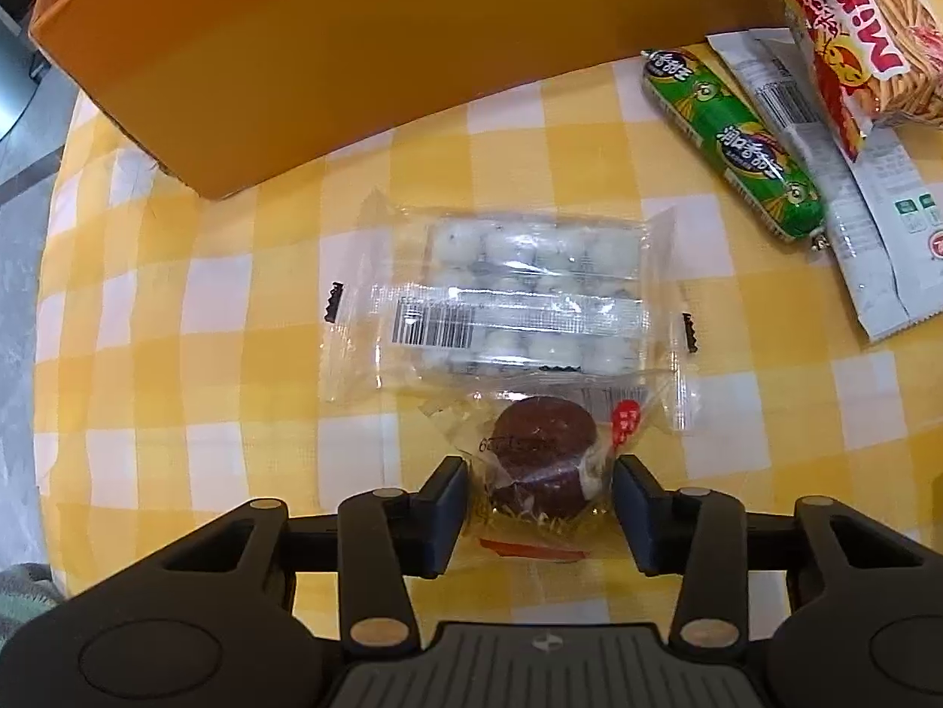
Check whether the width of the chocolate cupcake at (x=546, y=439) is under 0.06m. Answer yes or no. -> yes
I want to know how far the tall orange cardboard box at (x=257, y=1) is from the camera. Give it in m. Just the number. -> 0.117
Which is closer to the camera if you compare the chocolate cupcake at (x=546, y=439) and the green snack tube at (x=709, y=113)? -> chocolate cupcake
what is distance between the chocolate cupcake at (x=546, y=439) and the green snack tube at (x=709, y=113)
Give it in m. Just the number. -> 0.120
